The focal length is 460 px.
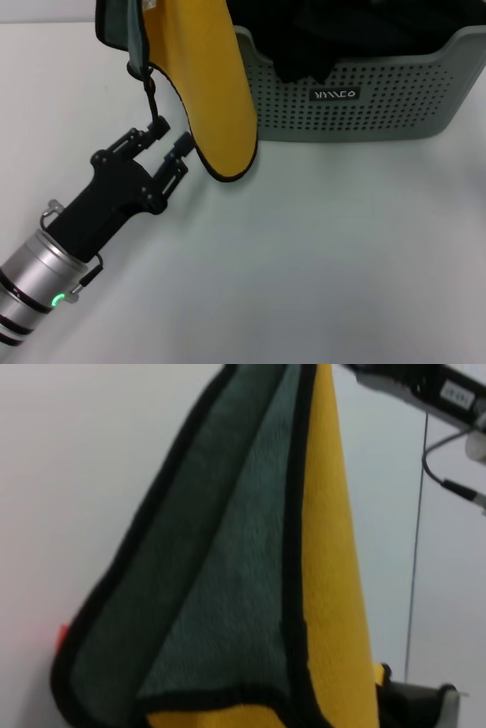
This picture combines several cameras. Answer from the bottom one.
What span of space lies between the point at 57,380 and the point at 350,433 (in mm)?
482

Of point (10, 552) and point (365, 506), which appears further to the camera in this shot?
point (365, 506)

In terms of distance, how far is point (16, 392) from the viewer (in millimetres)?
418

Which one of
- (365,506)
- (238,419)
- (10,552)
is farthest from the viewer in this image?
(365,506)

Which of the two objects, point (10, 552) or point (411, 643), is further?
point (411, 643)

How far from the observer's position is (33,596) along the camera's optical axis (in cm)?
42.7

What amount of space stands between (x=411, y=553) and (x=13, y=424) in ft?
2.378

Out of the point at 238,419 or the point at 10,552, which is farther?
the point at 10,552

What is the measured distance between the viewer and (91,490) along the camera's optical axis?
466mm

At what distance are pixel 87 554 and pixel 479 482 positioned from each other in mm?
770

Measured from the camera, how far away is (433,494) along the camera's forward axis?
3.025ft

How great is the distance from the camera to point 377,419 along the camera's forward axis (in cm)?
81.9

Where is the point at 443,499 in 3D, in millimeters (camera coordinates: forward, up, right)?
(916, 96, 402)

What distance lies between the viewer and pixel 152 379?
0.516 meters

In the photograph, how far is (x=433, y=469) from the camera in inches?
36.75

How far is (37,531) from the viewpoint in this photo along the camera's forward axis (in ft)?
1.410

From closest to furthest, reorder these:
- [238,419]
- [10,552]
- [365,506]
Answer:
[238,419] → [10,552] → [365,506]

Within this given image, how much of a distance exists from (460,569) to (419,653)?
0.178 m

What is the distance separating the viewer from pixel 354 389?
78.0cm

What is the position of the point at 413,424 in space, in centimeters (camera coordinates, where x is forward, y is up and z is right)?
(90.0, 23.9, 33.8)

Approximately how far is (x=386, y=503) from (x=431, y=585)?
187mm

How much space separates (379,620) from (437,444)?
38.2 centimetres

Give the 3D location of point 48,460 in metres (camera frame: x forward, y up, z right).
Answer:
(0.438, 0.083, -0.177)
